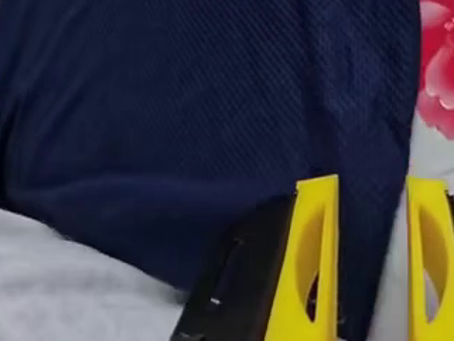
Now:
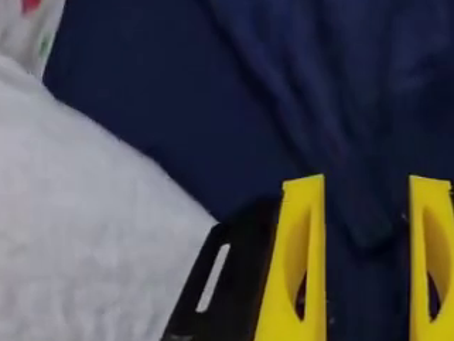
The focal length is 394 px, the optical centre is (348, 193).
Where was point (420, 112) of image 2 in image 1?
[309, 10]
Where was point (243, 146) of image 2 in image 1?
[161, 101]
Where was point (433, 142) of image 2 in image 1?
[326, 30]
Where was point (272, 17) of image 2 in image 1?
out of view
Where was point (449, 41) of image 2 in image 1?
out of view
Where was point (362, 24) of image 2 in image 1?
out of view
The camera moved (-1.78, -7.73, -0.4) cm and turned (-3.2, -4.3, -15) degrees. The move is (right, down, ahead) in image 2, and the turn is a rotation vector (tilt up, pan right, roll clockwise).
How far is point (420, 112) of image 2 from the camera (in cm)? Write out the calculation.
Match in image 1: (309, 10)
Lens distortion: too large to triangulate
Depth ≈ 22.4 cm
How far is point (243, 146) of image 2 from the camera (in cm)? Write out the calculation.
Match in image 1: (161, 101)
Lens distortion: too large to triangulate
Depth ≈ 27.0 cm
